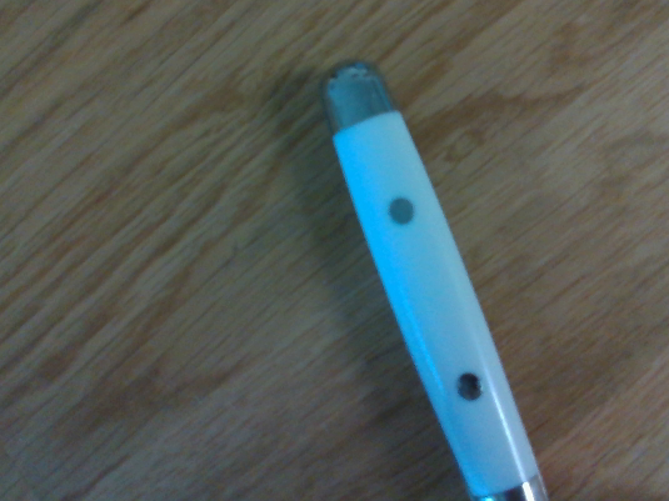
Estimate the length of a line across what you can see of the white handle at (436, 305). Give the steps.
True size ≈ 1.5 cm
Edge pixels: (398, 320), (473, 291)
Size in pixels = sqrt((473 - 398)^2 + (320 - 291)^2) = 80 px
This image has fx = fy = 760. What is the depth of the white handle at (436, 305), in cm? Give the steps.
Distance = focal length * true size / size in pixels = 760 * 1.5 / 80 = 14.2 cm
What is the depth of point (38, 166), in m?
0.16
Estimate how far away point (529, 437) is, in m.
0.16
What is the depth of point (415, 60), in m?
0.17
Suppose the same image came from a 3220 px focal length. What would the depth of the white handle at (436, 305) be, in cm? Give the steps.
Distance = focal length * true size / size in pixels = 3220 * 1.5 / 80 = 60.4 cm
